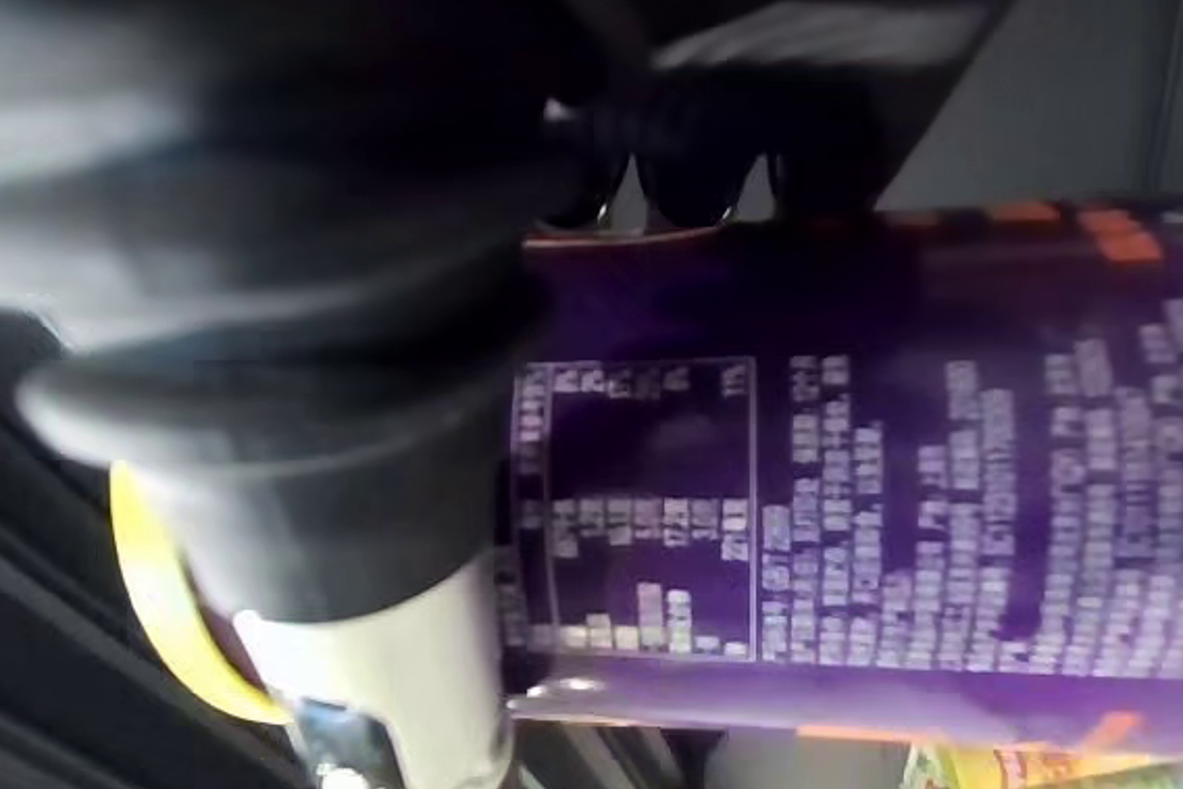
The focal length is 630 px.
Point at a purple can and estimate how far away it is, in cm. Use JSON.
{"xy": [900, 477], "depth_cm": 7.1}
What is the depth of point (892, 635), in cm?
7.6
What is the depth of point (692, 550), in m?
0.076
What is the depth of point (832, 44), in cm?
6.1
